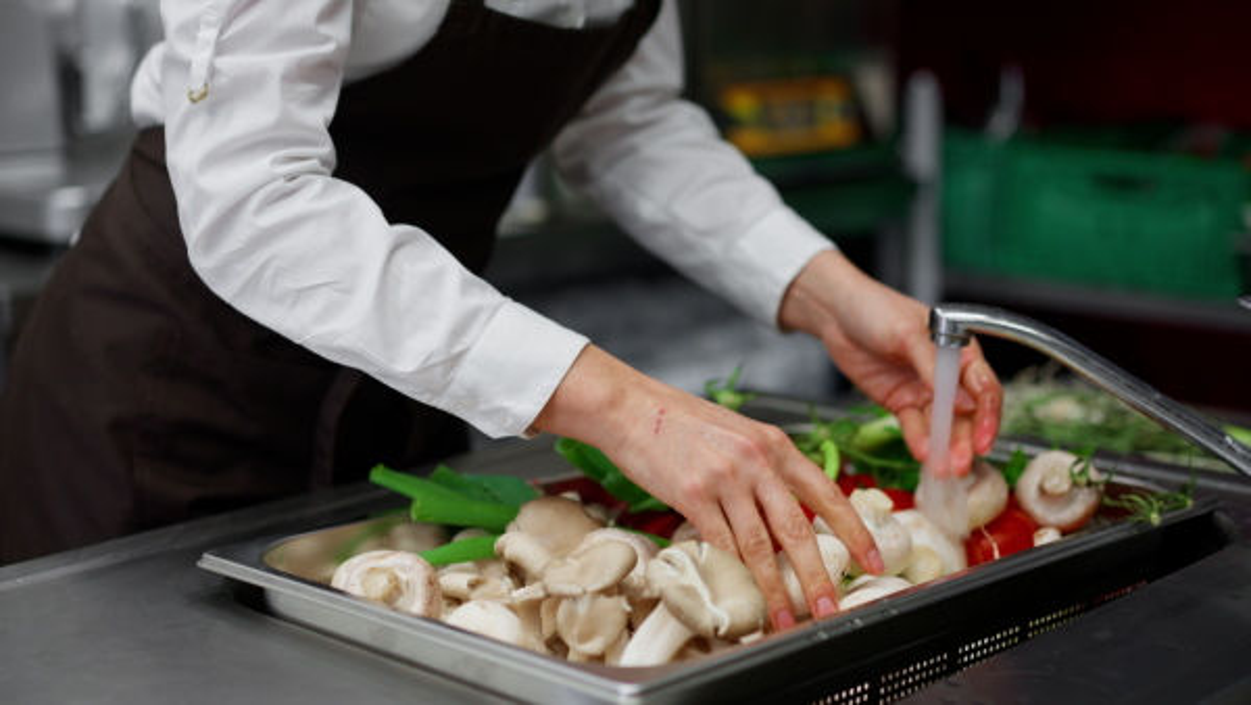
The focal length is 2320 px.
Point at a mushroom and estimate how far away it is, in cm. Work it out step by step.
Position in the image: (695, 601)
Opposite edges: (622, 653), (747, 568)
Span in pixels = √((747 − 622)² + (653 − 568)²) = 151 px
True span ≈ 9.4 cm
Distance from the camera = focal length × true span / span in pixels = 2320 × 9.4 / 151 = 144.4 cm
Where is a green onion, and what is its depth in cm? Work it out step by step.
Position in the image: (443, 501)
Opposite edges: (370, 476), (507, 524)
Span in pixels = √((507 − 370)² + (524 − 476)²) = 145 px
True span ≈ 10.6 cm
Distance from the camera = focal length × true span / span in pixels = 2320 × 10.6 / 145 = 169.6 cm
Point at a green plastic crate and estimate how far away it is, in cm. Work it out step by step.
Position in the image: (1093, 215)
Opposite edges: (943, 197), (1243, 230)
Span in pixels = √((1243 − 943)² + (230 − 197)²) = 302 px
True span ≈ 45.9 cm
Distance from the camera = focal length × true span / span in pixels = 2320 × 45.9 / 302 = 352.6 cm
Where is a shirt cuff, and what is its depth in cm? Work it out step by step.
Position in the image: (511, 372)
Opposite edges: (468, 420), (555, 324)
Span in pixels = √((555 − 468)² + (420 − 324)²) = 130 px
True span ≈ 8.8 cm
Distance from the camera = focal length × true span / span in pixels = 2320 × 8.8 / 130 = 157.0 cm
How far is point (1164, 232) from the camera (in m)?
3.42
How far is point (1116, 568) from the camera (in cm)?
168.3
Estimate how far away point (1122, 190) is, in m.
3.47
